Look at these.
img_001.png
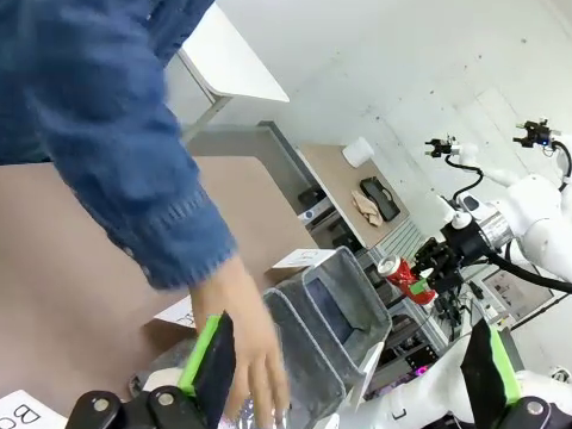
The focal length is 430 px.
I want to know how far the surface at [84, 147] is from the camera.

1.1 feet or so.

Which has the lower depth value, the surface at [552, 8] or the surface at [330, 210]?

Looks like the surface at [330, 210].

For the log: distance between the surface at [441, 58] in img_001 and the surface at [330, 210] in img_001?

Somewhere around 6.3 feet.

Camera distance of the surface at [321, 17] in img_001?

9.2 feet, roughly.

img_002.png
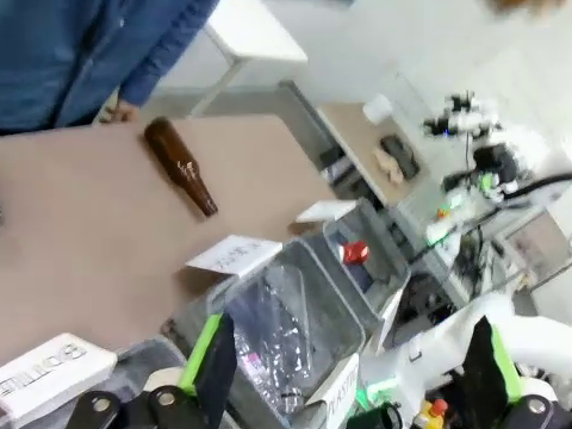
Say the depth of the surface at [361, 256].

Approximately 3.3 feet.

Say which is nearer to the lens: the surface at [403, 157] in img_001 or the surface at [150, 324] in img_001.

That's the surface at [150, 324] in img_001.

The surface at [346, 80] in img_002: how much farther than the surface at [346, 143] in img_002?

The surface at [346, 80] in img_002 is 5.5 feet farther back.

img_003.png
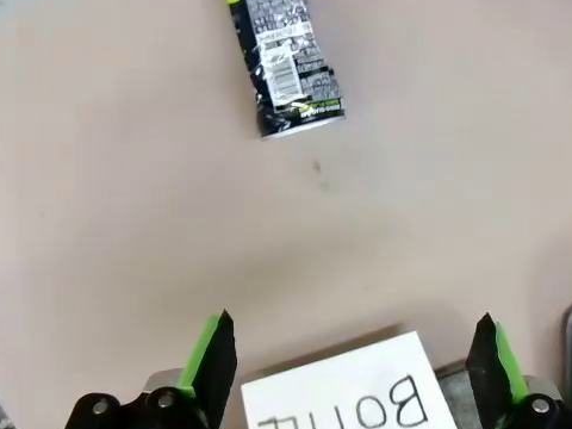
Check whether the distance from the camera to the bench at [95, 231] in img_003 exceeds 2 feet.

Nope

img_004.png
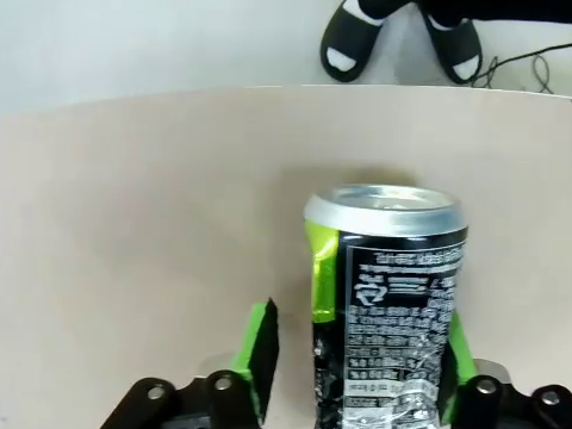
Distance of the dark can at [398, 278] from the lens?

The camera is 0.4 feet from the dark can at [398, 278].

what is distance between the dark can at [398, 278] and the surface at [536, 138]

About 0.3 feet.

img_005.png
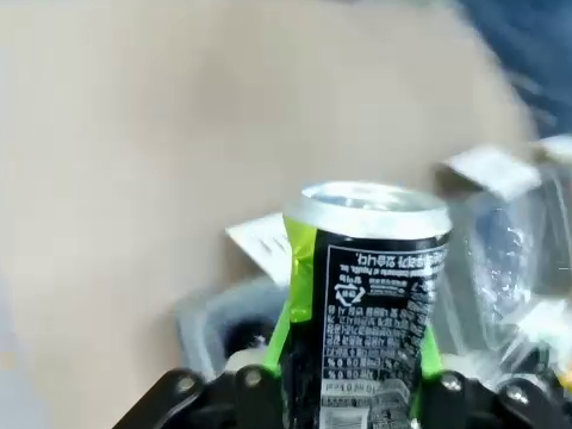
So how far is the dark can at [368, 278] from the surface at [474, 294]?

Just about 1.5 feet.

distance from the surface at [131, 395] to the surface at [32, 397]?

About 0.3 feet.

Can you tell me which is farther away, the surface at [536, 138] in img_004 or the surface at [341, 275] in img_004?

The surface at [536, 138] in img_004 is the more distant one.

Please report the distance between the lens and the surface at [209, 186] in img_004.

Roughly 0.5 feet from the viewpoint.

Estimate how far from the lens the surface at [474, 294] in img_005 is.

The surface at [474, 294] in img_005 sits about 1.7 feet away.

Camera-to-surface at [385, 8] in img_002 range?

Looks like 10.7 feet.

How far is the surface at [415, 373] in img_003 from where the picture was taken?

It's roughly 0.9 feet from the lens.

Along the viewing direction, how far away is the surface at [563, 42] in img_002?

It's about 8.7 feet away.

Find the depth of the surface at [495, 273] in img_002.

7.6 feet, roughly.

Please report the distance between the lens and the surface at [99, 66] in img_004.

2.7 feet or so.

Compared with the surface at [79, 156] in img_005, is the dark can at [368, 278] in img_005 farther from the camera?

Nope

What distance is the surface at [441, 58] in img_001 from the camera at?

Depth: 10.3 feet.

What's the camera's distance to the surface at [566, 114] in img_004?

Roughly 0.5 feet.

